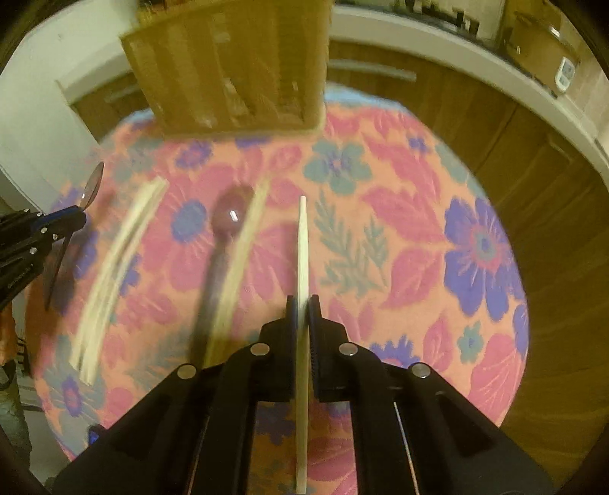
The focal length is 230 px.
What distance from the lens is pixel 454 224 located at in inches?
6.75

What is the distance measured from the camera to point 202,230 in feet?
0.553

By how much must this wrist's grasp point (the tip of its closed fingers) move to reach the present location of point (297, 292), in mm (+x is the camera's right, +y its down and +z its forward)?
(-5, -8, 18)

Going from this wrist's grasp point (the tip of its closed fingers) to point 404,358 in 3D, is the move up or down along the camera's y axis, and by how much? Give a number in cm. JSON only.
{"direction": "down", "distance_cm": 3.7}

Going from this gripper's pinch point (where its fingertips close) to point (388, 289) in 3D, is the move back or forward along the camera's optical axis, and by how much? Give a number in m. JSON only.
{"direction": "forward", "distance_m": 0.021}

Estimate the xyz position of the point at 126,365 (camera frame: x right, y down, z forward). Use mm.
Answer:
(-135, 90, 124)

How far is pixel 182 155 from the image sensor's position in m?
0.204

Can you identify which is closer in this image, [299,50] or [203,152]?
[299,50]

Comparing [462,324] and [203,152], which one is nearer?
[462,324]

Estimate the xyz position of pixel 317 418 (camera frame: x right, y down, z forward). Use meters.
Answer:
(0.009, 0.106, 0.117)

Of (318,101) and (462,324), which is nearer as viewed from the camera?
(462,324)

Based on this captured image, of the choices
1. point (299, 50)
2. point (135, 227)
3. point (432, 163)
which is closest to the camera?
point (299, 50)

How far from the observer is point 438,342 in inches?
5.28

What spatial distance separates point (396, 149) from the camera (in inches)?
8.06

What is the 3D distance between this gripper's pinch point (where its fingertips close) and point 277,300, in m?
0.026

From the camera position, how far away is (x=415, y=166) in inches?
7.71

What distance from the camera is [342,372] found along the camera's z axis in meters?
0.072

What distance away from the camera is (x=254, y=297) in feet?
0.489

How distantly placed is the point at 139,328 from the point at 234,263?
93mm

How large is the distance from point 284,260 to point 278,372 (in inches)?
3.72

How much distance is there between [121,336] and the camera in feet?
0.435

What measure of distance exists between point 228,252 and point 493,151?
0.557 metres

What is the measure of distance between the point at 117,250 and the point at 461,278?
0.943ft

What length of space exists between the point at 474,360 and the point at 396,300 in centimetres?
8.4

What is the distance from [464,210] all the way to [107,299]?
0.326 metres

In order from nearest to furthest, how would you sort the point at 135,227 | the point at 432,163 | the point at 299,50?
1. the point at 299,50
2. the point at 135,227
3. the point at 432,163

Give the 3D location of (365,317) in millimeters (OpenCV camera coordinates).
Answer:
(40, 45, 143)
